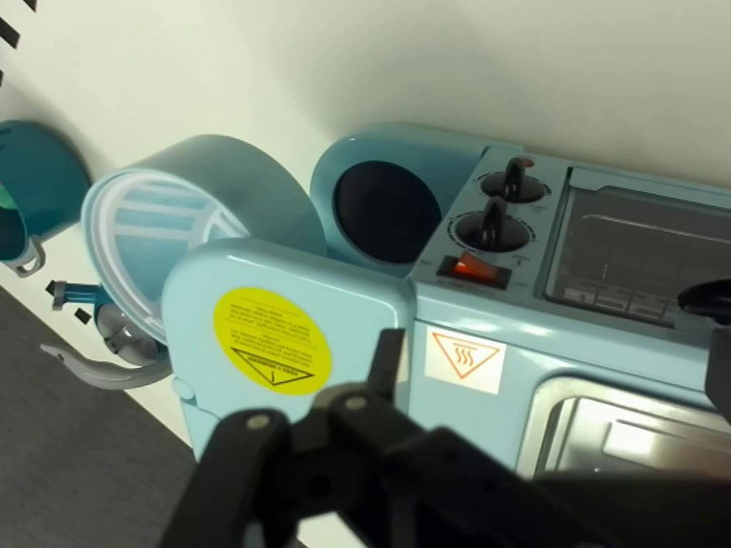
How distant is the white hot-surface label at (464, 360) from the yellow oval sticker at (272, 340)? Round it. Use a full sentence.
The distance separating the yellow oval sticker and the white hot-surface label is roughly 4 inches.
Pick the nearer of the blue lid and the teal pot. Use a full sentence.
Measured from the camera, the closer of the blue lid and the teal pot is the blue lid.
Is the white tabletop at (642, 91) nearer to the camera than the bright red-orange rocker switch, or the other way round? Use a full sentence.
Comparing how far the bright red-orange rocker switch and the white tabletop are from the camera, the nearer is the bright red-orange rocker switch.
